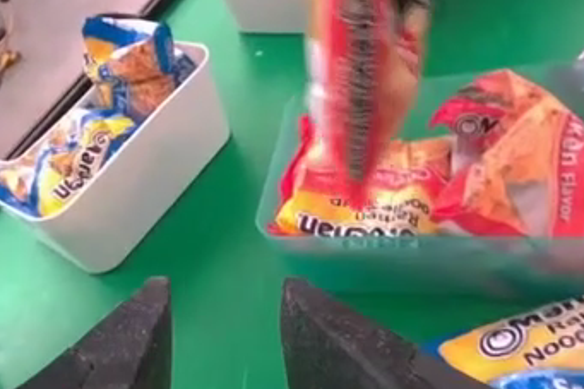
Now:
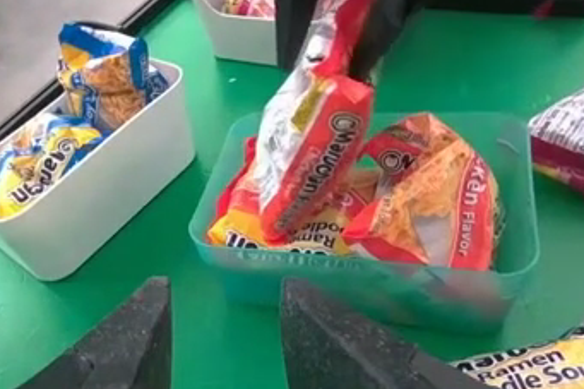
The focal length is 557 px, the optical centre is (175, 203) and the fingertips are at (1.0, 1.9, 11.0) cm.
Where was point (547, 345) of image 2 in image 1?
out of view
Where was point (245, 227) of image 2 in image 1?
[316, 207]
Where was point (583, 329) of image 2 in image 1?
out of view
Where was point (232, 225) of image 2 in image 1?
[300, 207]
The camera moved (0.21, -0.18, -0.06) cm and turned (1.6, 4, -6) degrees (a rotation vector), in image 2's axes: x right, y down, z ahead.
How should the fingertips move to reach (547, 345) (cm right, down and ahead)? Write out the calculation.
Same point in image 1: out of view, so can't triangulate
Estimated depth ~ 26.2 cm
Right of the camera ~ 17.7 cm
Down from the camera ~ 6.7 cm
Offset = (right, down, depth) - fingertips = (17.7, 6.7, 26.2) - (1.0, 1.9, 11.0) = (16.7, 4.8, 15.2) cm
Is that point where the fingertips would close? no
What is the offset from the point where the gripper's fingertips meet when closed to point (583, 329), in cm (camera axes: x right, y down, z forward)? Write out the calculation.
Same point in image 1: out of view, so can't triangulate
Estimated depth ~ 26.3 cm
Right of the camera ~ 19.5 cm
Down from the camera ~ 6.0 cm
Offset = (right, down, depth) - fingertips = (19.5, 6.0, 26.3) - (1.0, 1.9, 11.0) = (18.5, 4.1, 15.3) cm
Is that point where the fingertips would close? no
